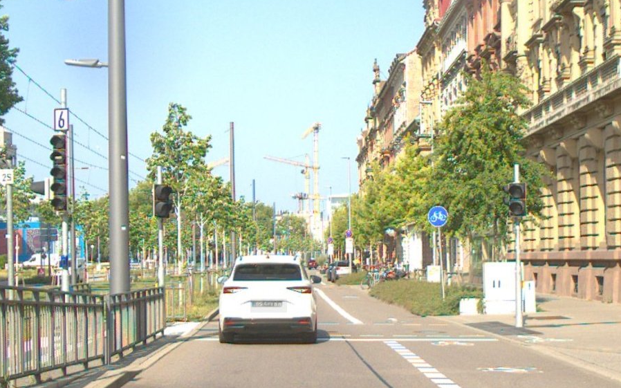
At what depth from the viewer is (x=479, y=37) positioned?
62434 mm

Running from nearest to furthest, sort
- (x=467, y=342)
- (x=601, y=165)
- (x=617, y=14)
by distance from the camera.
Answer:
(x=467, y=342)
(x=617, y=14)
(x=601, y=165)

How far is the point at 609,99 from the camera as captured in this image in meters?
35.7

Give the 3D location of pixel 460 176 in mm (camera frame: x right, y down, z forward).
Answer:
(4698, -511, 35158)

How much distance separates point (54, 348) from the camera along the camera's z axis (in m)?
12.4

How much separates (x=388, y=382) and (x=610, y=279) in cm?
2392

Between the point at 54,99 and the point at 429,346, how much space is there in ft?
26.5

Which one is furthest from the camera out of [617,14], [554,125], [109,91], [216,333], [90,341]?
[554,125]

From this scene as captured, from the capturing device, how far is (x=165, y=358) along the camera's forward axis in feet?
55.7

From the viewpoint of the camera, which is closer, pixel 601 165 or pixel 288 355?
pixel 288 355

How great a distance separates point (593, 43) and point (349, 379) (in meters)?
27.4

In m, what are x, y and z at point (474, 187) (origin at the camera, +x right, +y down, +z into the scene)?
(4.89, -0.18, 33.43)

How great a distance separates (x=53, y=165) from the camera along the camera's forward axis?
66.7 feet

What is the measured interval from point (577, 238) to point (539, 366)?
26.8 m

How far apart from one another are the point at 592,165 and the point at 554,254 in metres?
6.03

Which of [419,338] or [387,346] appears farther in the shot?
[419,338]

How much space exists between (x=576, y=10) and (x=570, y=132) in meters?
4.15

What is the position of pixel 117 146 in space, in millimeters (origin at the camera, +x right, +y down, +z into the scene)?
(-3201, -748, 18590)

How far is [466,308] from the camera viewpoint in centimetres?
3303

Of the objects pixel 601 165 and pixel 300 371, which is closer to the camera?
pixel 300 371

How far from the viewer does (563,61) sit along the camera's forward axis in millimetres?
42708

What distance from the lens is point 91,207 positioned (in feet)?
247

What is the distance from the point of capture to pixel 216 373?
1464cm
